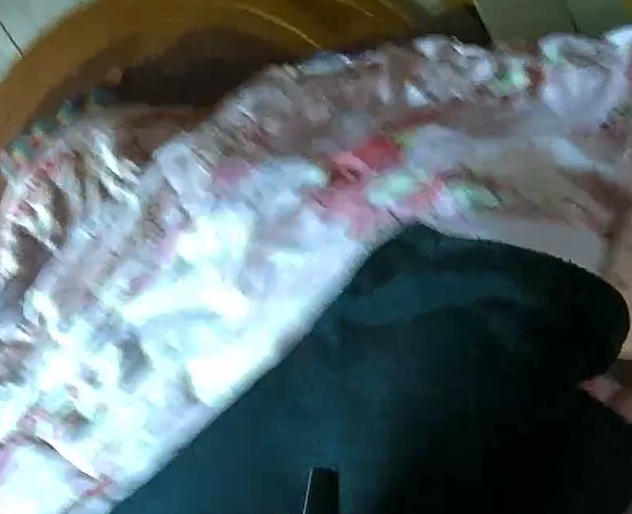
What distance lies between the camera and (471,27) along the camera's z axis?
1.541 meters

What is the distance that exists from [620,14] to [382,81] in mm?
892

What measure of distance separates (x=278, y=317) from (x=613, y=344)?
0.658ft

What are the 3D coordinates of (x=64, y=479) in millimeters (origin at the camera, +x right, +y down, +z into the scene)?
(-221, 179, 354)

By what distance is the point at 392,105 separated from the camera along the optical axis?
0.644m

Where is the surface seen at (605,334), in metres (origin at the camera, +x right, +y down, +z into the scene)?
(0.092, 0.021, 0.137)

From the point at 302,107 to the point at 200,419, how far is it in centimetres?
51.6

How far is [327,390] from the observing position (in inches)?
6.99

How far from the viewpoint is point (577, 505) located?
4.47 inches

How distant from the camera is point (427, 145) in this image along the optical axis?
358mm

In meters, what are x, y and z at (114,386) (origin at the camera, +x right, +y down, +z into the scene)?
(-0.177, 0.106, 0.395)

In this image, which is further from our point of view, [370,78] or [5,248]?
[5,248]

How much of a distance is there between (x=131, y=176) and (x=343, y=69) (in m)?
0.717

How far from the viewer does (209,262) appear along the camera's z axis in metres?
0.425

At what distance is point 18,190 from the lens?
1364 millimetres

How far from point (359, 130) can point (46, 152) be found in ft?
4.051

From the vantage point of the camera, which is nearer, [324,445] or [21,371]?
[324,445]

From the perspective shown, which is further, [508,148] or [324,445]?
[508,148]

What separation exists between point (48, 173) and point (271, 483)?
1444 mm

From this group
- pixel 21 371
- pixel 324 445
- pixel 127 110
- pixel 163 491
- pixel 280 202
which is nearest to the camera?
pixel 324 445

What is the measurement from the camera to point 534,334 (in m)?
0.144

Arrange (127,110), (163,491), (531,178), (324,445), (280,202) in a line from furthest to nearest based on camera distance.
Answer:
(127,110) → (280,202) → (531,178) → (163,491) → (324,445)

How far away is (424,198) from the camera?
0.272 meters
